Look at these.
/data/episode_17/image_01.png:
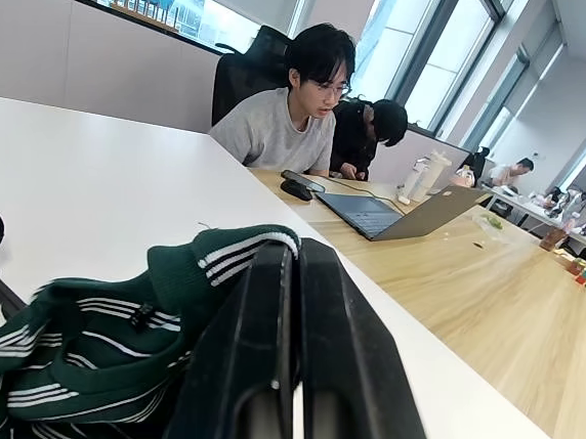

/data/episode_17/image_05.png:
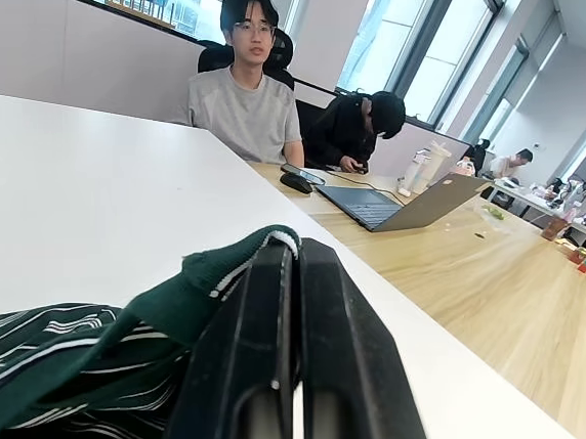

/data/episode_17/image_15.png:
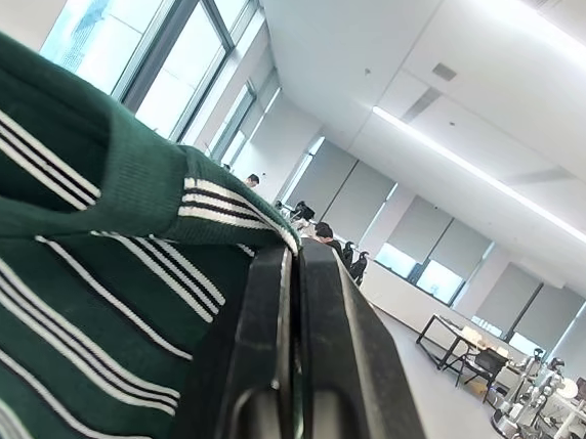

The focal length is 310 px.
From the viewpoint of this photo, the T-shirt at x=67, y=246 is 0.103 m away.
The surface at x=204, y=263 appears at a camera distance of 0.097 m.
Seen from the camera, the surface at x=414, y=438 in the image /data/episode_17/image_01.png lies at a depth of 0.047 m.
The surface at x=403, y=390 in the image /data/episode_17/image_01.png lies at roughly 0.054 m from the camera.
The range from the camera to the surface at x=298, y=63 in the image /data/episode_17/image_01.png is 0.995 m.
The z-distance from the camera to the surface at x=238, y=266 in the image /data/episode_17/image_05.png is 0.088 m.
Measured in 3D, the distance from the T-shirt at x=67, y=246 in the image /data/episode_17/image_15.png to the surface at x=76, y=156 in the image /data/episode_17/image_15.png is 0.034 m.
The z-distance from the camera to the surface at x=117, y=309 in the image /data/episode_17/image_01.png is 0.133 m.
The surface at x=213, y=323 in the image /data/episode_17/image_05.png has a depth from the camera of 0.063 m.
